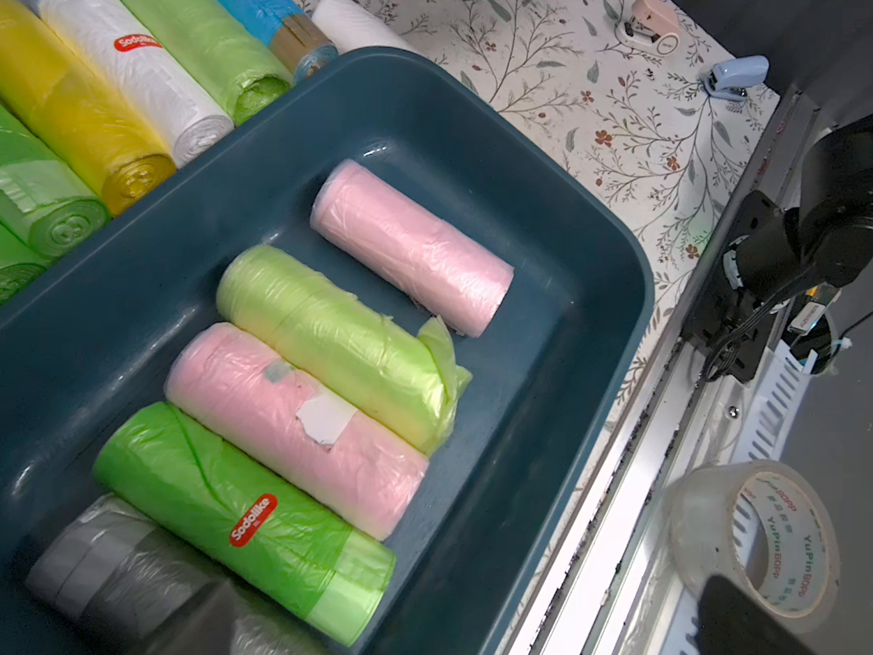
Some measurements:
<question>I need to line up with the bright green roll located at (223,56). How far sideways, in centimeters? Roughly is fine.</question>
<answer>15 cm left</answer>
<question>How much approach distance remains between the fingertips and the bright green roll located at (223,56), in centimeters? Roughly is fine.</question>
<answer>about 28 cm</answer>
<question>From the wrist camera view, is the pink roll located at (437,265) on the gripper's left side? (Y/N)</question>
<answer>Y</answer>
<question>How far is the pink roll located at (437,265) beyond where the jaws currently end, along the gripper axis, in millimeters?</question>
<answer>about 220 mm</answer>
